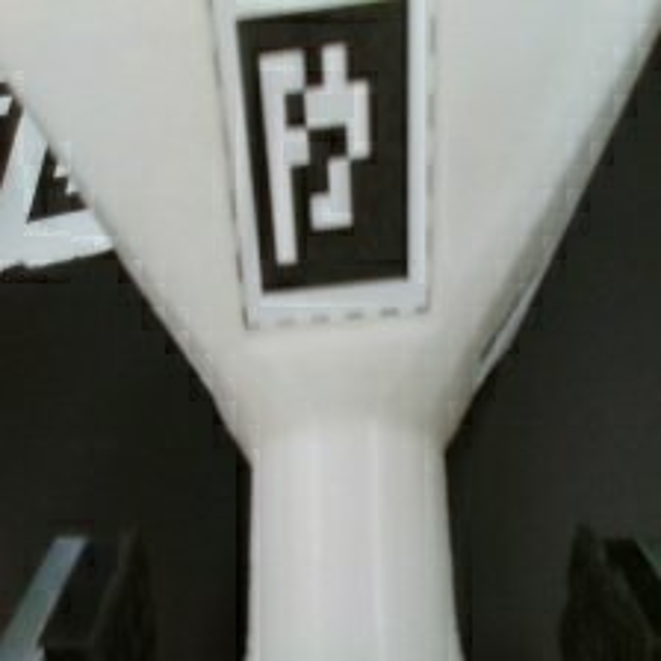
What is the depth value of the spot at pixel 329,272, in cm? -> approx. 6.2cm
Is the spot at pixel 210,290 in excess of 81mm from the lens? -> no
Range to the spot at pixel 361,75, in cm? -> approx. 5.4cm
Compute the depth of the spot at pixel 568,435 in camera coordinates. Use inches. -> approx. 4.6in
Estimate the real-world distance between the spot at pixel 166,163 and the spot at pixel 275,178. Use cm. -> approx. 1.4cm
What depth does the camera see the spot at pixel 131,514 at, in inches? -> approx. 4.7in
